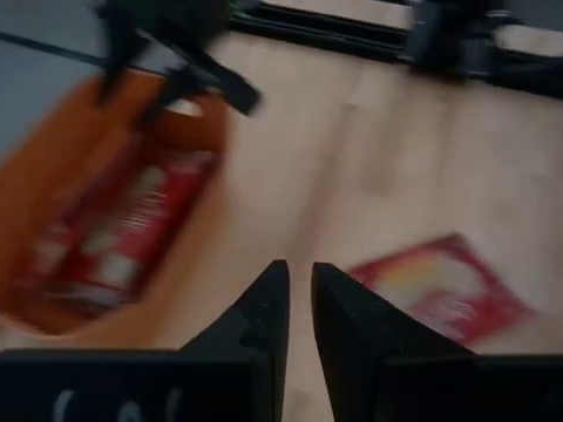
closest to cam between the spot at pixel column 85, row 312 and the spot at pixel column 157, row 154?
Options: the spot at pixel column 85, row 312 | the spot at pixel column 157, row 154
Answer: the spot at pixel column 85, row 312
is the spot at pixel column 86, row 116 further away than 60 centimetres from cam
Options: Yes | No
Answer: No
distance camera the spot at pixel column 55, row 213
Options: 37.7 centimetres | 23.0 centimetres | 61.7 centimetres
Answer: 37.7 centimetres
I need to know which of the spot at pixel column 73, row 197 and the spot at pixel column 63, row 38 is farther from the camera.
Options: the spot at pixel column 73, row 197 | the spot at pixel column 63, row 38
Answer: the spot at pixel column 63, row 38
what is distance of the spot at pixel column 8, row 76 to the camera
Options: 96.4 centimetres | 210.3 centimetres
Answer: 210.3 centimetres
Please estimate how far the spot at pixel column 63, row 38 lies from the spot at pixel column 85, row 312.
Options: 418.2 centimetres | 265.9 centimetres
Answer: 265.9 centimetres
